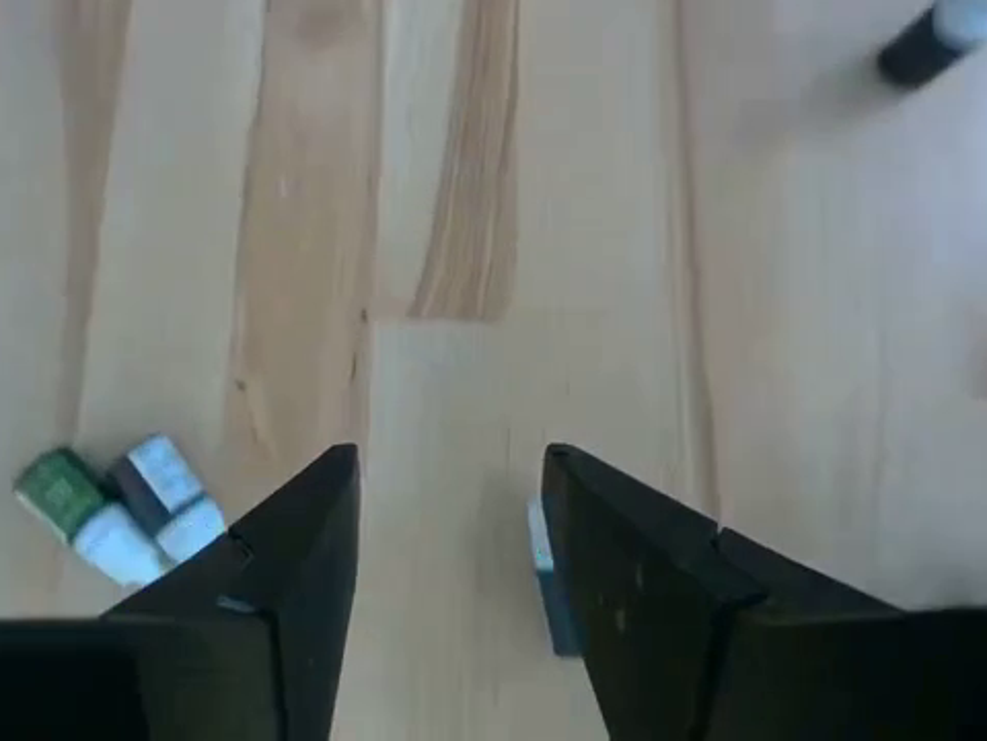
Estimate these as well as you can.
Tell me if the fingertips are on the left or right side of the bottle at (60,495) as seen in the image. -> right
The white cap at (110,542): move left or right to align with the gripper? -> right
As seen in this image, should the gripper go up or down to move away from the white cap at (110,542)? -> up
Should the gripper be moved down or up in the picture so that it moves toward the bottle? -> down
